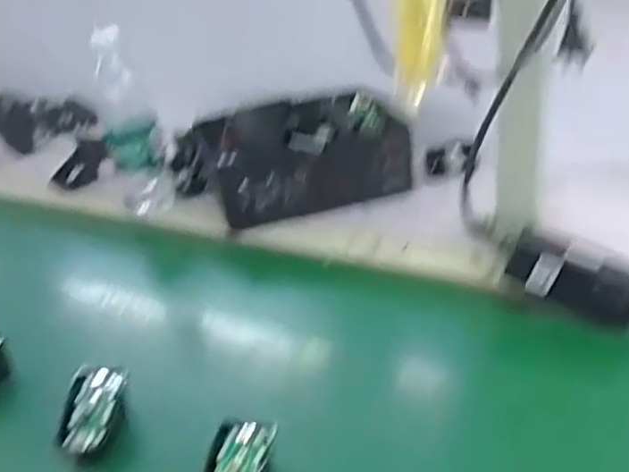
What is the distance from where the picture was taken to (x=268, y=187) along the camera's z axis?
79.4cm

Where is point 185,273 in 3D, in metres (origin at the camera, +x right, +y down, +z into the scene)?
(-0.169, 0.049, 0.897)

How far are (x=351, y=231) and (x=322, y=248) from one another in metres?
0.04

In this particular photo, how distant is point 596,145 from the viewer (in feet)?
2.39

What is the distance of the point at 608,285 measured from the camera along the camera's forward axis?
57.3 cm

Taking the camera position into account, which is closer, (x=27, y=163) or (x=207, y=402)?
(x=207, y=402)

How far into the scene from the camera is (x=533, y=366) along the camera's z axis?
68.5 centimetres

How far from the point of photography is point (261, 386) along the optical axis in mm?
850

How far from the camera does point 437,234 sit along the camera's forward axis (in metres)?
0.73

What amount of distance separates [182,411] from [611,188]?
0.57 meters

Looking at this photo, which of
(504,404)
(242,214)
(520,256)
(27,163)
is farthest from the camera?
(27,163)

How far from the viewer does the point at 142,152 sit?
2.758ft

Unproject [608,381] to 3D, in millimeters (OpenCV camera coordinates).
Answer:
(284, 140, 654)

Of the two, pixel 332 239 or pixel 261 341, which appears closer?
pixel 332 239

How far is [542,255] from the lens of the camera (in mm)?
589

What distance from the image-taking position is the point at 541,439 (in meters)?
0.68

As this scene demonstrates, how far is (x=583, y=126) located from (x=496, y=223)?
19.0 centimetres

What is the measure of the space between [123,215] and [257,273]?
0.20 m

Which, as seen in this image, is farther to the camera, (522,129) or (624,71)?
(624,71)

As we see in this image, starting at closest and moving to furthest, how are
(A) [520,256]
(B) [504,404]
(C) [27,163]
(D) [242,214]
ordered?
(A) [520,256]
(B) [504,404]
(D) [242,214]
(C) [27,163]

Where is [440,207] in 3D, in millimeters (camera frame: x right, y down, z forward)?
(142, -32, 767)

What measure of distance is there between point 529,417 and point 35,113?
3.314 ft

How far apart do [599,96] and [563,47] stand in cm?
18.8
